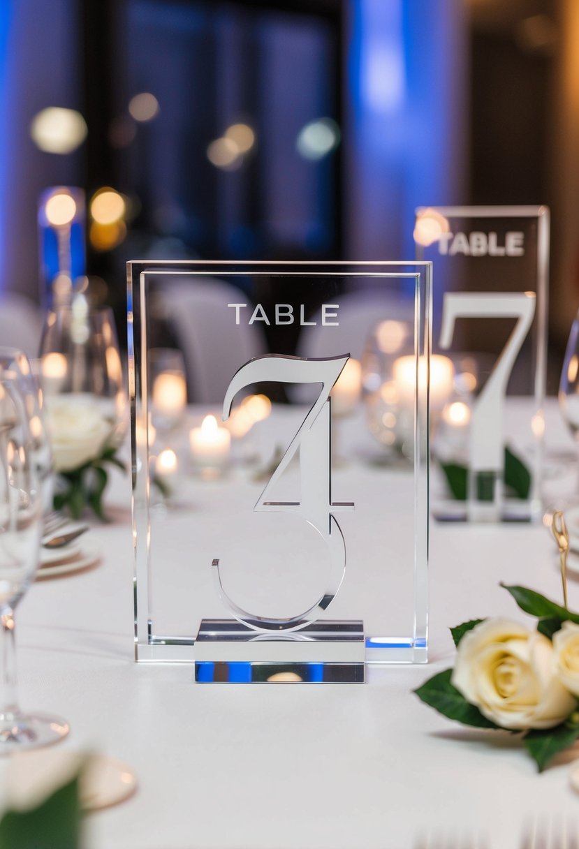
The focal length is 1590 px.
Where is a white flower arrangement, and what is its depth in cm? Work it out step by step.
Pixel: (82, 450)
Edges: (79, 393), (81, 514)
Size in the image = sqrt((81 - 79)^2 + (514 - 393)^2) = 121 px
Actual size: about 9.5 cm
Distance = focal length * actual size / size in the image = 1590 * 9.5 / 121 = 124.8 cm
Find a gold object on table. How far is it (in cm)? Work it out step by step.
Pixel: (562, 547)
Edges: (558, 510), (566, 609)
Size in the image = sqrt((566 - 558)^2 + (609 - 510)^2) = 99 px
Actual size: about 5.6 cm
Distance = focal length * actual size / size in the image = 1590 * 5.6 / 99 = 89.9 cm
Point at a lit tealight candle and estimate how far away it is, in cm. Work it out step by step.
Pixel: (209, 445)
Edges: (208, 416), (209, 474)
Size in the image = sqrt((209 - 208)^2 + (474 - 416)^2) = 58 px
Actual size: about 4.9 cm
Distance = focal length * actual size / size in the image = 1590 * 4.9 / 58 = 134.3 cm
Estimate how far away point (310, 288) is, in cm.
94.3
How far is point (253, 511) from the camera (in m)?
0.94
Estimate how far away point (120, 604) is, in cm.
104.3
